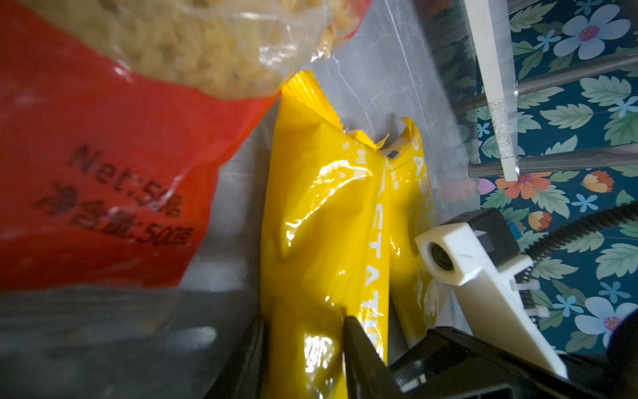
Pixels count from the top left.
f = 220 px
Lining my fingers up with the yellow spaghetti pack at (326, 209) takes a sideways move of 0.9 centimetres right.
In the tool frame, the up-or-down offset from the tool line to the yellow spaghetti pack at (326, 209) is 4.5 centimetres up.
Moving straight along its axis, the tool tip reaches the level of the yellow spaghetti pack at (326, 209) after 1.7 centimetres.
